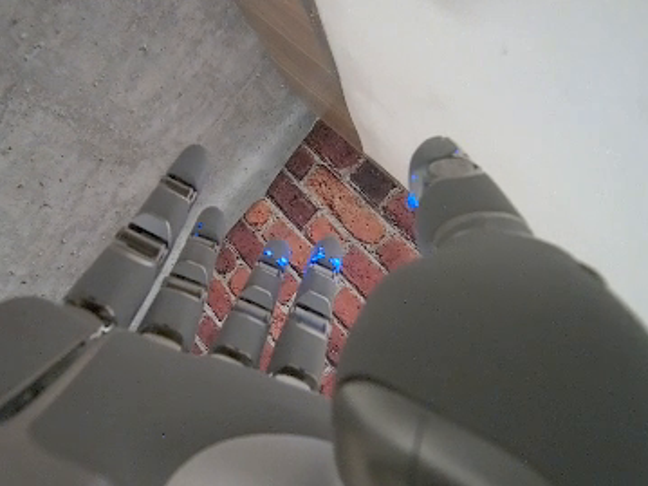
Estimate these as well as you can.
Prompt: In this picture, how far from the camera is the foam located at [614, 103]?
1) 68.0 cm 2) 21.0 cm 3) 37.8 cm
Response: 2

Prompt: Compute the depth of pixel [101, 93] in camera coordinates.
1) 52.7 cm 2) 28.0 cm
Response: 1

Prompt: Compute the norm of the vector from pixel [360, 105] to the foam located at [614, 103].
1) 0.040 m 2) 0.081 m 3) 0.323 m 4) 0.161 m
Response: 3

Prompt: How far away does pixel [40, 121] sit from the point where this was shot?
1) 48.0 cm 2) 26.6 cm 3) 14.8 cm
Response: 1

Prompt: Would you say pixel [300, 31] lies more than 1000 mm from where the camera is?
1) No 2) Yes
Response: 1

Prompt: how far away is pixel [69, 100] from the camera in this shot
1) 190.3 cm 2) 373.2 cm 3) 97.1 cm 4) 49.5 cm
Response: 4

